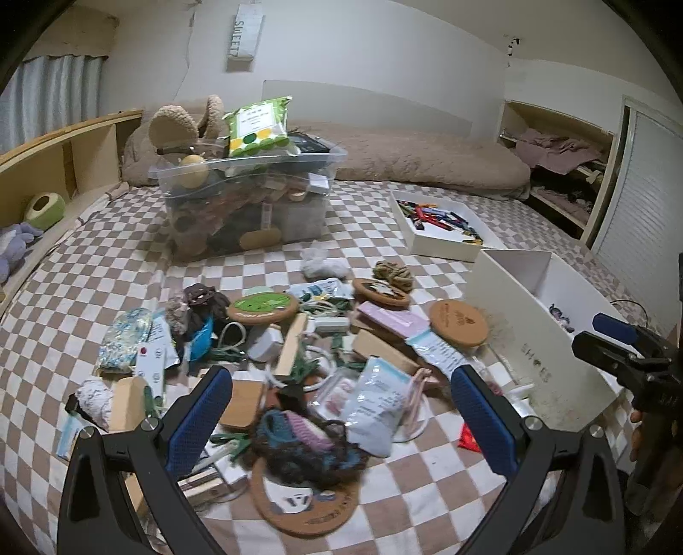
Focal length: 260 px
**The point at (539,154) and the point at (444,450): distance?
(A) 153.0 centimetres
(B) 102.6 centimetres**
A

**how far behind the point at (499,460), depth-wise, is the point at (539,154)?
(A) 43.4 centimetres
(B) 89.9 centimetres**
B

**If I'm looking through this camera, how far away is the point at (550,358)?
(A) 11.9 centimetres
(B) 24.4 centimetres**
B

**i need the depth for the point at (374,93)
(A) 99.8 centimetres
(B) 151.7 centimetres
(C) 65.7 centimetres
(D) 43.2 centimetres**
A

